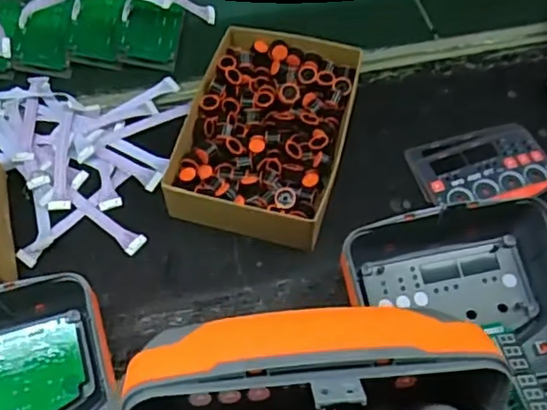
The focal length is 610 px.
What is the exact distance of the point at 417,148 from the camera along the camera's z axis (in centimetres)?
72.5

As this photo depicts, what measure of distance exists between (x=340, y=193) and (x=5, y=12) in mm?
526

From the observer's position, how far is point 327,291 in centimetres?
65.0

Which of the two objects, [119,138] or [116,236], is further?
[119,138]

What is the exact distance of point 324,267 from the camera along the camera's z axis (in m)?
0.662

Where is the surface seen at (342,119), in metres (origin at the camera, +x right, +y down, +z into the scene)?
(0.079, -0.099, 0.713)

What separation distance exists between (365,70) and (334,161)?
19.6 centimetres

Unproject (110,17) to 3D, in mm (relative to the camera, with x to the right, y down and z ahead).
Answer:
(-225, -259, 835)

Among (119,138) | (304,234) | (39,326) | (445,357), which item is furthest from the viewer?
(119,138)

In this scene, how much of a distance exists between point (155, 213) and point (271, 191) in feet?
0.451

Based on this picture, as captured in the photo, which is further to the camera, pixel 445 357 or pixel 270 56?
pixel 270 56

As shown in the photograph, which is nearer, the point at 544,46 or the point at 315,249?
the point at 315,249

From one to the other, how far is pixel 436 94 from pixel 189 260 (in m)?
0.371

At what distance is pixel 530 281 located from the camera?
60.6cm

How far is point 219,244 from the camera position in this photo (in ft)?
2.231

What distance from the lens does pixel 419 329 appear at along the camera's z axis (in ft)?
1.053

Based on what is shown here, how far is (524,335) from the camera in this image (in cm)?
60.8

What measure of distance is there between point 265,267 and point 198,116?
0.640 feet

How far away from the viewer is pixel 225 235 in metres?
0.685

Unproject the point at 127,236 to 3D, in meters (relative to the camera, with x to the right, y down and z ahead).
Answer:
(-0.164, 0.035, 0.678)

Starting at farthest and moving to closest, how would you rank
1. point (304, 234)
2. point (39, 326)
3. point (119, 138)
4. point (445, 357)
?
point (119, 138) > point (304, 234) > point (39, 326) > point (445, 357)

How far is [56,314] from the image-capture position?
0.578 m

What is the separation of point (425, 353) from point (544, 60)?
0.602 m
